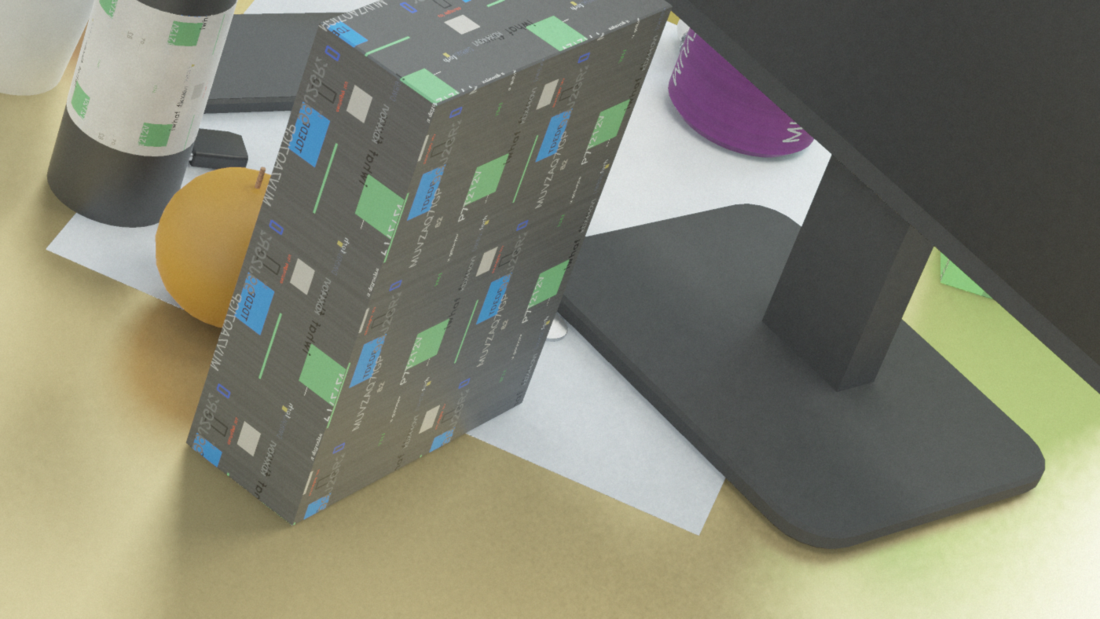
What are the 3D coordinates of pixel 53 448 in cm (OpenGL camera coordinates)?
(-20.5, -5.7, -154.2)

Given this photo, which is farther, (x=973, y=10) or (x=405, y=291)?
(x=973, y=10)

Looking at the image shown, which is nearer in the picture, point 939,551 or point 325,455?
point 325,455

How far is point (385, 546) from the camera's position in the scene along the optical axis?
5.109 feet

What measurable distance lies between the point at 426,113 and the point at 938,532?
1.243 ft

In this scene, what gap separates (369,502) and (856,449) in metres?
0.249

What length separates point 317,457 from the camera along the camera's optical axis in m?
1.529

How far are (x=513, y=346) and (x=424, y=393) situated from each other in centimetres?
6.2

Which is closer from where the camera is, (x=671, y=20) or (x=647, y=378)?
(x=647, y=378)

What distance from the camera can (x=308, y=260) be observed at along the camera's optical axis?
149.7cm

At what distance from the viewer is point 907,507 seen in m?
1.677

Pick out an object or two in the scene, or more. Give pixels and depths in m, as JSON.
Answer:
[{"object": "box", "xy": [416, 235], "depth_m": 1.482}]

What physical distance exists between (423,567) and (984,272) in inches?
11.26

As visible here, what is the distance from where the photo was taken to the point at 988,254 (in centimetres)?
163.6

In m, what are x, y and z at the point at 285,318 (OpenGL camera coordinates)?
(-0.107, -0.004, -1.514)

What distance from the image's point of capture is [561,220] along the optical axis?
5.206 ft

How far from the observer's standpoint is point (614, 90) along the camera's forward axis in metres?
1.554

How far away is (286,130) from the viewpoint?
1.482m
